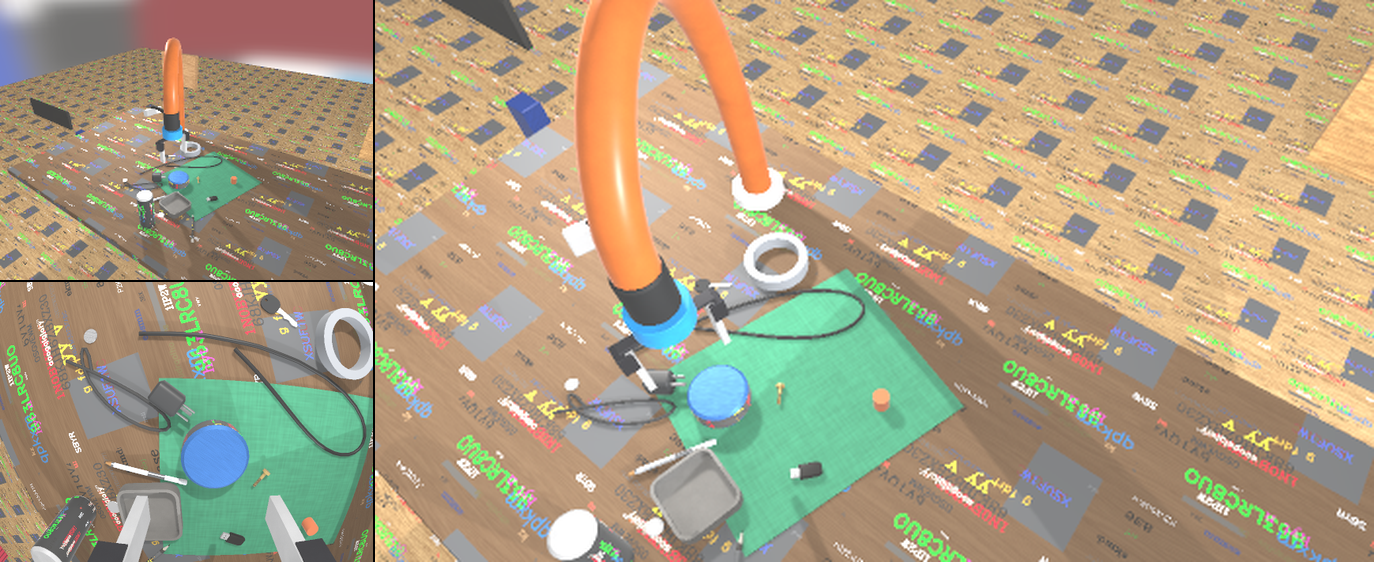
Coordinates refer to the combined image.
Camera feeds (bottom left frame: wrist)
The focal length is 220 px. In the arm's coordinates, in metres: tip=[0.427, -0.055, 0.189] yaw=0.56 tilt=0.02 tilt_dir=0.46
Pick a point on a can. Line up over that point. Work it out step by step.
Can: pixel (214, 455)
Where the gripper would land: (203, 458)
Gap right in the image ≈ 0.013 m
Gap up in the image ≈ 0.005 m
Image right, in the arm's axes = (cos(yaw), sin(yaw)) = (cos(0.56), sin(0.56)) = (0.847, 0.531)
Image up, in the arm's axes = (-sin(yaw), cos(yaw)) = (-0.531, 0.847)
Move = gap right · image right + gap up · image up = 0.013 · (0.847, 0.531) + 0.005 · (-0.531, 0.847) = (0.008, 0.011) m
Goal = tip + move = (0.427, -0.055) + (0.008, 0.011) = (0.435, -0.044) m
Distance to move = √(0.008² + 0.011²) = 0.014 m
Lined up before the move (within 0.02 m)? 0.014 < 0.02, so yes
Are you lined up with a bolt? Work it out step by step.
Bolt: pixel (261, 476)
Where the gripper would land: (203, 458)
Gap right in the image ≈ 0.087 m
Gap up in the image ≈ -0.042 m
Image right, in the arm's axes = (cos(yaw), sin(yaw)) = (cos(0.56), sin(0.56)) = (0.847, 0.531)
Image up, in the arm's axes = (-sin(yaw), cos(yaw)) = (-0.531, 0.847)
Move = gap right · image right + gap up · image up = 0.087 · (0.847, 0.531) + (-0.042) · (-0.531, 0.847) = (0.096, 0.011) m
Goal = tip + move = (0.427, -0.055) + (0.096, 0.011) = (0.523, -0.044) m
Distance to move = √(0.096² + 0.011²) = 0.097 m
Lined up (within 0.02 m)? 0.097 ≥ 0.02, so no
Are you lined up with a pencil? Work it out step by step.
Pencil: pixel (147, 473)
Where the gripper would land: (203, 458)
Gap right in the image ≈ -0.075 m
Gap up in the image ≈ -0.035 m
Image right, in the arm's axes = (cos(yaw), sin(yaw)) = (cos(0.56), sin(0.56)) = (0.847, 0.531)
Image up, in the arm's axes = (-sin(yaw), cos(yaw)) = (-0.531, 0.847)
Move = gap right · image right + gap up · image up = -0.075 · (0.847, 0.531) + (-0.035) · (-0.531, 0.847) = (-0.045, -0.069) m
Goal = tip + move = (0.427, -0.055) + (-0.045, -0.069) = (0.382, -0.124) m
Distance to move = √((-0.045)² + (-0.069)²) = 0.082 m
Lined up (within 0.02 m)? 0.082 ≥ 0.02, so no
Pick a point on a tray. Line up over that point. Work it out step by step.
Tray: pixel (158, 508)
Where the gripper would land: (203, 458)
Gap right in the image ≈ -0.064 m
Gap up in the image ≈ -0.099 m
Image right, in the arm's axes = (cos(yaw), sin(yaw)) = (cos(0.56), sin(0.56)) = (0.847, 0.531)
Image up, in the arm's axes = (-sin(yaw), cos(yaw)) = (-0.531, 0.847)
Move = gap right · image right + gap up · image up = -0.064 · (0.847, 0.531) + (-0.099) · (-0.531, 0.847) = (-0.002, -0.118) m
Goal = tip + move = (0.427, -0.055) + (-0.002, -0.118) = (0.425, -0.173) m
Distance to move = √((-0.002)² + (-0.118)²) = 0.118 m
Lined up before the move (within 0.02 m)? 0.118 ≥ 0.02, so no
